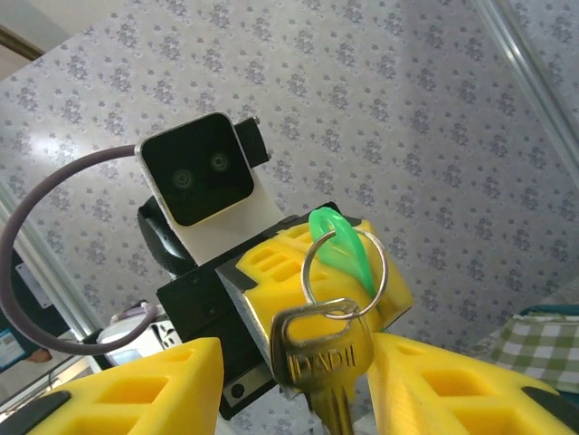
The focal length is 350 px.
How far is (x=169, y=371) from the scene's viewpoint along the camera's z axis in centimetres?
7.3

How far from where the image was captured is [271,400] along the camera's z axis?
28.79 inches

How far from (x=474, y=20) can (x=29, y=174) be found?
952mm

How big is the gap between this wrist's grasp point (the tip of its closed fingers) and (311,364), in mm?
6

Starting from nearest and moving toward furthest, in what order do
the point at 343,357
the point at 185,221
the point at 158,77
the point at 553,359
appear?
1. the point at 343,357
2. the point at 185,221
3. the point at 553,359
4. the point at 158,77

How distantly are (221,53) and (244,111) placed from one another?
0.124 m

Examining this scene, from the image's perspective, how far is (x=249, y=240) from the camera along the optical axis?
0.166 m

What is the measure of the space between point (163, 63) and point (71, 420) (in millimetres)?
756

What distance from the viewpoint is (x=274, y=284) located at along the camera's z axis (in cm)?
10.8

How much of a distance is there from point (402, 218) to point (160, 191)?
2.120 feet

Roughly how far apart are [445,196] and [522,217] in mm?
174

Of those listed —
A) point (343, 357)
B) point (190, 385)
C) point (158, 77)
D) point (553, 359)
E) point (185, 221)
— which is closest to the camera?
point (190, 385)

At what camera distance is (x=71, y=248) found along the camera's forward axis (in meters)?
0.705

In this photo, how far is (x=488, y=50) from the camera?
0.721 m

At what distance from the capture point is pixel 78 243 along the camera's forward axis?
0.705 metres

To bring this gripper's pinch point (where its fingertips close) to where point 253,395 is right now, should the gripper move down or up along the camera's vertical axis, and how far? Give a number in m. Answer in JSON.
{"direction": "down", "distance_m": 0.045}

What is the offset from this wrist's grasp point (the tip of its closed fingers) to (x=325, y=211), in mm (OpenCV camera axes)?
(8, -37, 3)

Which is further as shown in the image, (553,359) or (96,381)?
(553,359)

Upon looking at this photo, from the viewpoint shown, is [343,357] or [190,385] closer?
[190,385]

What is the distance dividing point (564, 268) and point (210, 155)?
0.870 meters

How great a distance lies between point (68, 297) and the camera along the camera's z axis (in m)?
0.691

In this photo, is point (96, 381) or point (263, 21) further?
point (263, 21)

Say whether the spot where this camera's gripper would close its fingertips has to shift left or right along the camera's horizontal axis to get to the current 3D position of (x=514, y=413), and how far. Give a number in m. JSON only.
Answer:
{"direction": "right", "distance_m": 0.036}

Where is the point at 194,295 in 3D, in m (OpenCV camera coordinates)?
(-0.041, 0.034, 0.153)

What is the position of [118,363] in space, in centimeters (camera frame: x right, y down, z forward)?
(-19.7, 16.7, 40.2)

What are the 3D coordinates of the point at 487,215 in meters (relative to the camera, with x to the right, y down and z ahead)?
(0.412, -0.006, 0.736)

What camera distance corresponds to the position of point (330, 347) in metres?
0.093
